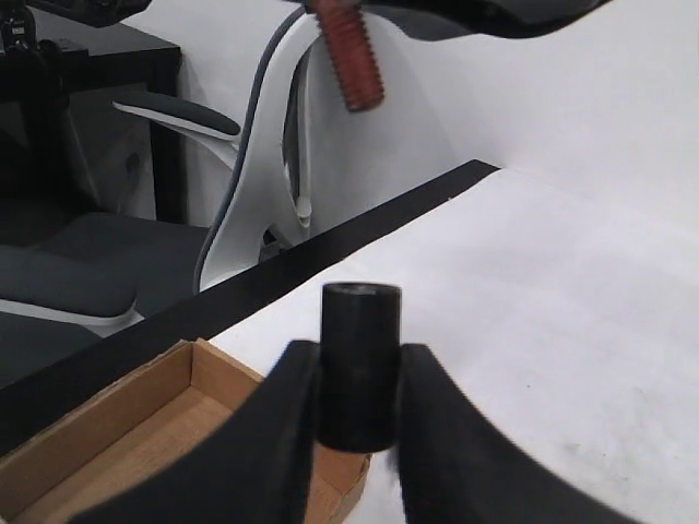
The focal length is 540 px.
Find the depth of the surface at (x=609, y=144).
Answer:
69.8 cm
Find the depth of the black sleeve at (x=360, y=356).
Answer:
10.5 cm
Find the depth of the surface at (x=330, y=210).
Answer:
104.2 cm
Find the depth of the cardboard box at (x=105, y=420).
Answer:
33.7 cm
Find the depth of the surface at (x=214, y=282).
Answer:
68.3 cm
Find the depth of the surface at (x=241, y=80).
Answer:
109.5 cm
